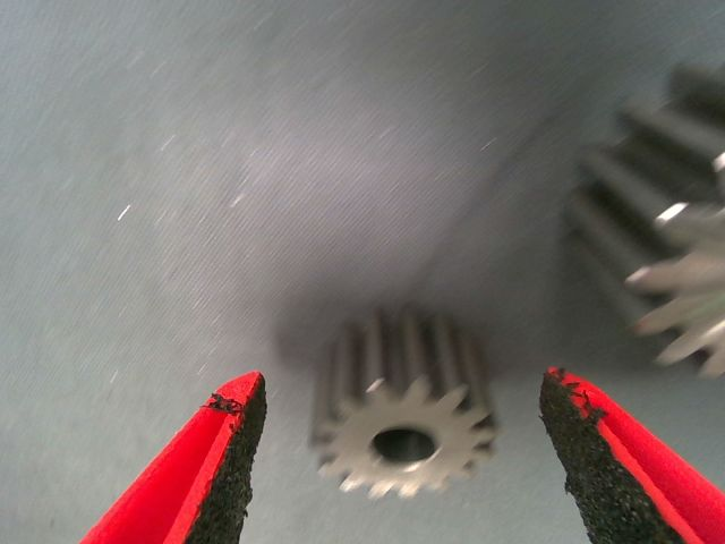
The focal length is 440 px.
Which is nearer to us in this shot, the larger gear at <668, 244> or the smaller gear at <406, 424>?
The larger gear
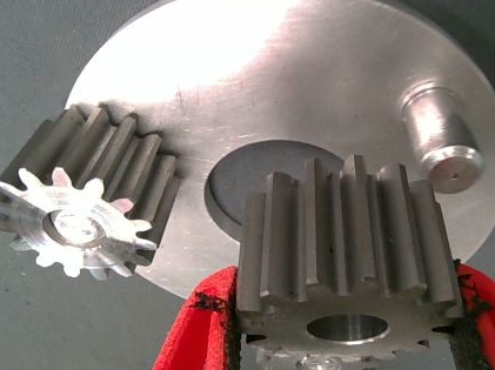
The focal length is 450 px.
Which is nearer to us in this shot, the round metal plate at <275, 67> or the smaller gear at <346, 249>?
The smaller gear
